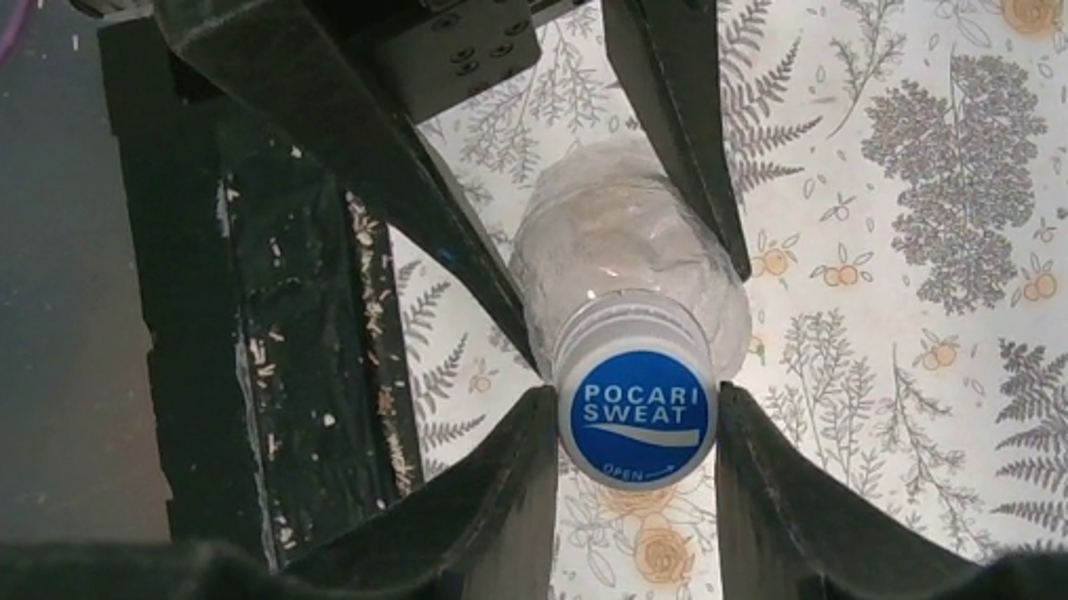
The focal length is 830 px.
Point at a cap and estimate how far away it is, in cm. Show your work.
Location: (635, 377)
Edges: (636, 293), (636, 489)
Apparent size = 489 − 293 = 196 px
Physical size ≈ 3.7 cm
Depth = focal length × physical size / apparent size = 830 × 3.7 / 196 = 15.7 cm
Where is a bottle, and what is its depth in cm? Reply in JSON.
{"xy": [635, 297], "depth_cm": 16.3}
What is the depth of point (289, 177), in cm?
45.2
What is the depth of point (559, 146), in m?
0.433
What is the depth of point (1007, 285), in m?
0.406
